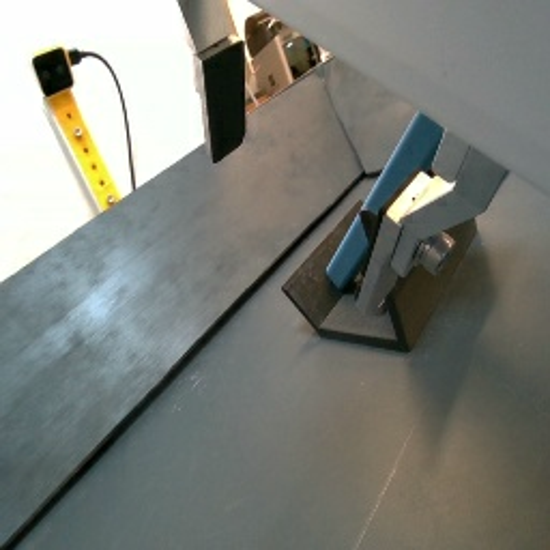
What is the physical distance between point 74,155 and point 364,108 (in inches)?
17.55

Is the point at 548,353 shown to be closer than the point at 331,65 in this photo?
Yes

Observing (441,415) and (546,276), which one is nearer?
(441,415)

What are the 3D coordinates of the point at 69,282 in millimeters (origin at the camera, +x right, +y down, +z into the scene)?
(-229, 4, 384)

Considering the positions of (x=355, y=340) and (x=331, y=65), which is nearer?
(x=355, y=340)

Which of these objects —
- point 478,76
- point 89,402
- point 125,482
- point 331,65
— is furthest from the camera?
point 331,65

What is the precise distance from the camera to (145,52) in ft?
1.801

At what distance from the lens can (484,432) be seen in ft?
0.495

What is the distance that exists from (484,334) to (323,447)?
0.342 feet

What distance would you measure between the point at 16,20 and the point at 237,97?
47.4cm

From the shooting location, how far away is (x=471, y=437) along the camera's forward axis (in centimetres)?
15.2

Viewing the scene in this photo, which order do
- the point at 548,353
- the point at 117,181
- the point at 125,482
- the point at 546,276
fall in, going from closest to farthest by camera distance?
the point at 548,353 < the point at 546,276 < the point at 125,482 < the point at 117,181

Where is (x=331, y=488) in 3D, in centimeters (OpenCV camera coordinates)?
(3.2, 8.0, 16.9)

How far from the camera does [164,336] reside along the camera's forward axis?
36.6cm

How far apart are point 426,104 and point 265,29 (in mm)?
3085

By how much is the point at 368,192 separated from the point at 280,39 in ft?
8.341

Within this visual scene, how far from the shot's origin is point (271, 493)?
0.186m

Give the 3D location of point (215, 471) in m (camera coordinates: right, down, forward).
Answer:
(-0.035, 0.096, 0.221)

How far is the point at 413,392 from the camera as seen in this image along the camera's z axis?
0.612ft

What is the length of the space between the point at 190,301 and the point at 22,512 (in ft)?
0.667

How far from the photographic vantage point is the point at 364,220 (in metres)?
0.191

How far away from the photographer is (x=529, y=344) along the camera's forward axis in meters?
0.171

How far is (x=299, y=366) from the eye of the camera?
25.9 centimetres
